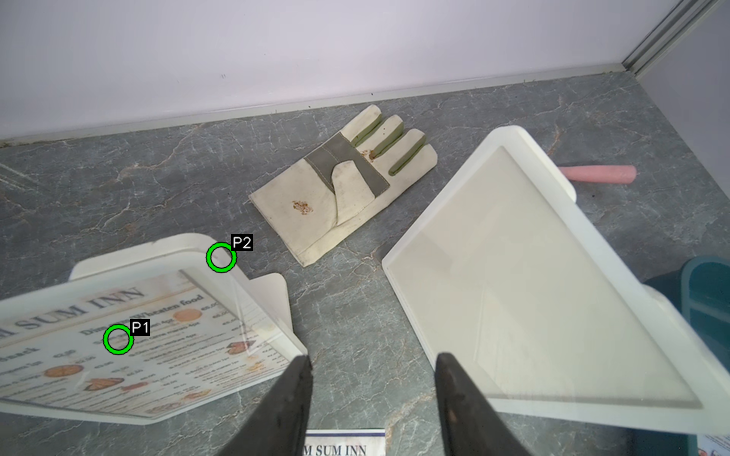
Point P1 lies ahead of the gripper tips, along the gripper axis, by 1.6 in.
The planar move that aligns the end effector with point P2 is 3.0 in left and 0.6 in up.
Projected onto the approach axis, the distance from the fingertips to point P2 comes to 1.9 in.
